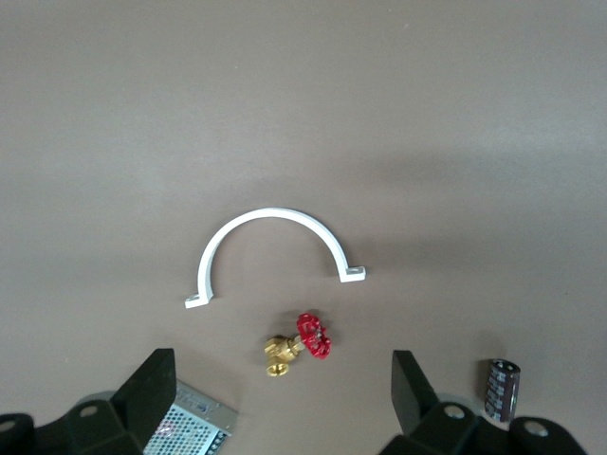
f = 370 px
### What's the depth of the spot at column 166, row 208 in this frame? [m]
0.408 meters

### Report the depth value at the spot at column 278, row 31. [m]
0.372 meters

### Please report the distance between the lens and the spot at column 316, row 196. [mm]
400 millimeters

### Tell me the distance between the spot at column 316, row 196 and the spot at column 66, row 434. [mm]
325 millimeters

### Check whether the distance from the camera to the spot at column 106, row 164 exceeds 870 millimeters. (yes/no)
no

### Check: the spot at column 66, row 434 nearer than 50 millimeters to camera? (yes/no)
no

